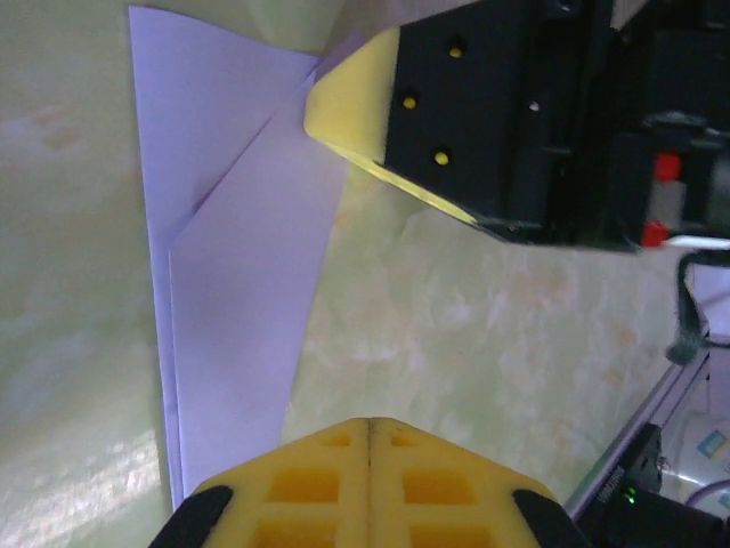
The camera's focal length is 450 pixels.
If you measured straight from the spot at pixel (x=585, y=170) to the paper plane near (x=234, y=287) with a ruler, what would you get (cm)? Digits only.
10.0
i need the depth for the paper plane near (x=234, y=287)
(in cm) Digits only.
13.4
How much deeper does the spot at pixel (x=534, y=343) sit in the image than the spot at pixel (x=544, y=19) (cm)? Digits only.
14.6
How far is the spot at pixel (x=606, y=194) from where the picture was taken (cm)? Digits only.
9.3
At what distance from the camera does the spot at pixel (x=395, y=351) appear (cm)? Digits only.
18.2
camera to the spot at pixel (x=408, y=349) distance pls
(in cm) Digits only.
18.7
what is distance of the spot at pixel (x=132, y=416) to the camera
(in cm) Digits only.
11.8
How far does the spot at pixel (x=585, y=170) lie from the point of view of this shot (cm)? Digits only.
10.5
